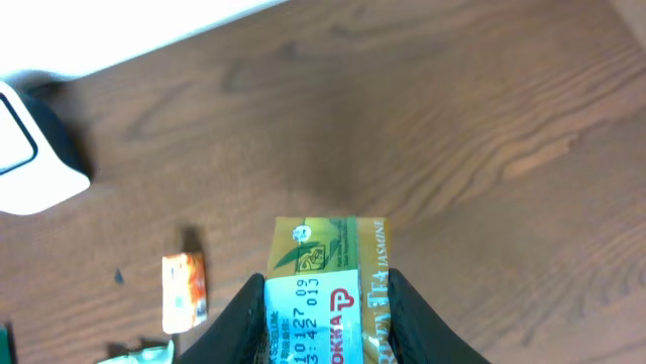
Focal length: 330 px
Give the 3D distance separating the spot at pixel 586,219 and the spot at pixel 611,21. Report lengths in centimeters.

around 28.8cm

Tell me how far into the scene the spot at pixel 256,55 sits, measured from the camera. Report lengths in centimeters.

around 44.1cm

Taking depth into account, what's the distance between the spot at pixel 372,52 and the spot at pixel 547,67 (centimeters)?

around 24.0cm

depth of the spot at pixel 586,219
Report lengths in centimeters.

around 40.4cm

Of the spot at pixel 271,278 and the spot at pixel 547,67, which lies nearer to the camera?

the spot at pixel 271,278

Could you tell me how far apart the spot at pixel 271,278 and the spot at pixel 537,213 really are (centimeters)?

around 42.7cm

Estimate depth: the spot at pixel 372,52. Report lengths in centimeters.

around 44.5cm

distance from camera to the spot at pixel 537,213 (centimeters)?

around 40.5cm

